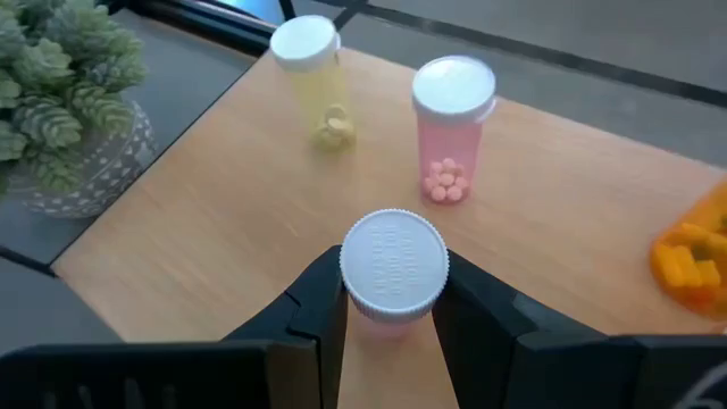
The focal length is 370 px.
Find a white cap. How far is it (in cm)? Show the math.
Location: (394, 259)
Edge pixels: (394, 209), (394, 322)
Size in pixels = 322 - 209 = 113 px
True size ≈ 2.7 cm
Depth = focal length * true size / size in pixels = 370 * 2.7 / 113 = 8.8 cm
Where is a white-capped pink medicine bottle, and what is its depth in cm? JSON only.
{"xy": [452, 86], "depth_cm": 11.7}
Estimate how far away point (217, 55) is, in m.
0.321
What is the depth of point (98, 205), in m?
0.232
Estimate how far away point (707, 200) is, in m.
0.141
